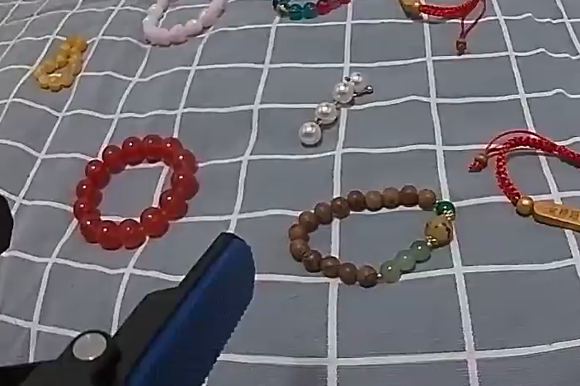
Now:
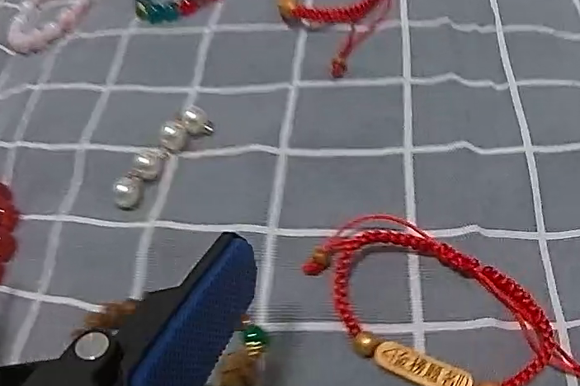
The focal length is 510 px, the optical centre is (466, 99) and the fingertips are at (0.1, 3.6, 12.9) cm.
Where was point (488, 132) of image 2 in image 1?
[574, 84]
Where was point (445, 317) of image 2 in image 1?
[571, 188]
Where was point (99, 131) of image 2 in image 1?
[266, 96]
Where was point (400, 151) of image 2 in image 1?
[518, 97]
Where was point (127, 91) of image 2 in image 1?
[285, 67]
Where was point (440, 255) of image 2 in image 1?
[560, 153]
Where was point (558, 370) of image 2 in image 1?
out of view
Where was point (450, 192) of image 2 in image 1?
[556, 120]
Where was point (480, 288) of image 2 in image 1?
out of view
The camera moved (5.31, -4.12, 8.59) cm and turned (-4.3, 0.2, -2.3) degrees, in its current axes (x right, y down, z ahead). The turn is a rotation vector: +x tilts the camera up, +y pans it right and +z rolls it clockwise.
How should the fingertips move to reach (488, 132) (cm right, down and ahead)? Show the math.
In image 1: (574, 84)
Lens distortion: small
Corrected for the turn = (574, 84) rotated by (4.3, -0.2, 2.3) degrees = (574, 50)
Parallax in x = 574 − 488 = 86 px
Pixels from centre = 574 − 466 = 108 px
Depth = (focal length × move right − pixels from centre × move ahead) / parallax = (510 × 5.31 − 108 × 8.59) / 86 = (2708.1 − 927.72) / 86 = 1780.38 / 86 = 20.7 cm
Right of the camera = (x − centre x) × depth / focal length = (488 − 466) × 20.7 / 510 = 0.9 cm
Down from the camera = (y − centre y) × depth / focal length = (132 − 99) × 20.7 / 510 = 1.3 cm
Offset = (right, down, depth) − fingertips = (0.9, 1.3, 20.7) − (0.1, 3.6, 12.9) = (0.8, -2.3, 7.8) cm
Between the fingers? no
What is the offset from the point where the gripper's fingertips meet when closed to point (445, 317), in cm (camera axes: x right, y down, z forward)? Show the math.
In image 1: (571, 188)
Lens distortion: significant, but it mostly cancels in the depth
Corrected for the turn = (571, 188) rotated by (4.3, -0.2, 2.3) degrees = (565, 153)
Parallax in y = 153 − 317 = -164 px
Pixels from centre = 153 − 99 = 54 px
Depth = (focal length × move down − pixels from centre × move ahead) / parallax = (510 × (-4.12) − 54 × 8.59) / (-164) = (-2101.2 − 463.86) / (-164) = -2565.06 / (-164) = 15.6 cm
Right of the camera ≈ -0.7 cm
Down from the camera ≈ 7.1 cm
Offset = (right, down, depth) − fingertips = (-0.7, 7.1, 15.6) − (0.1, 3.6, 12.9) = (-0.8, 3.5, 2.7) cm
Between the fingers? no
